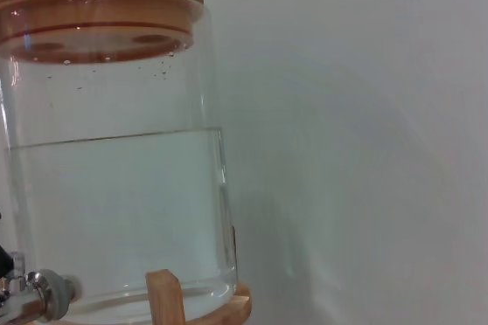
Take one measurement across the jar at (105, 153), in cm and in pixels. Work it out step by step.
Real span ~ 13.9 cm
Opposite edges: (9, 164), (221, 140)
Apparent span = sqrt((221 - 9)**2 + (164 - 140)**2) = 213 px
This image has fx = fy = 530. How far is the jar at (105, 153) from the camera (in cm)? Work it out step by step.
Distance = focal length * real span / apparent span = 530 * 13.9 / 213 = 34.6 cm
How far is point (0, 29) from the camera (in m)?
0.324
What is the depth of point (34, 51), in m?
0.320
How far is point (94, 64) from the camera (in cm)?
32.1
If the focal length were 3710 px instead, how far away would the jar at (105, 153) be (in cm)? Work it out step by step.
Distance = focal length * real span / apparent span = 3710 * 13.9 / 213 = 242.1 cm
